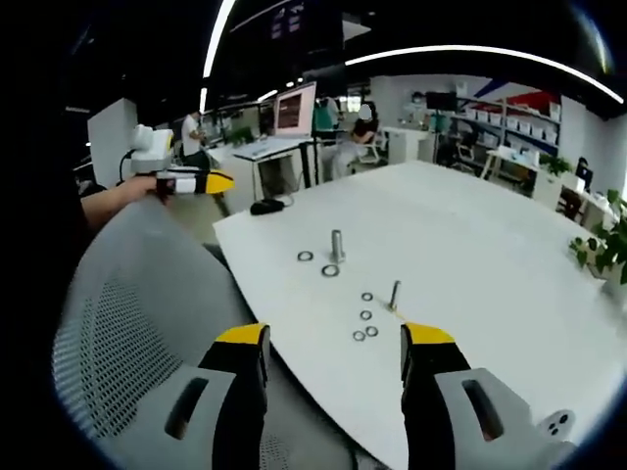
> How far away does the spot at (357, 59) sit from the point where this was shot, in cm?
387.5 centimeters.
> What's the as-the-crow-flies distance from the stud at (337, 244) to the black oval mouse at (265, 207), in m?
0.327 meters.
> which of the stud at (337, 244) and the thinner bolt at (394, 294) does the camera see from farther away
The stud.
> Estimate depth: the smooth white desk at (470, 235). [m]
0.450 meters.
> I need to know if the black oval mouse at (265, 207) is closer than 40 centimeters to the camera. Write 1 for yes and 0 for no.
0
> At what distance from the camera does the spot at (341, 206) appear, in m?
0.636 meters.
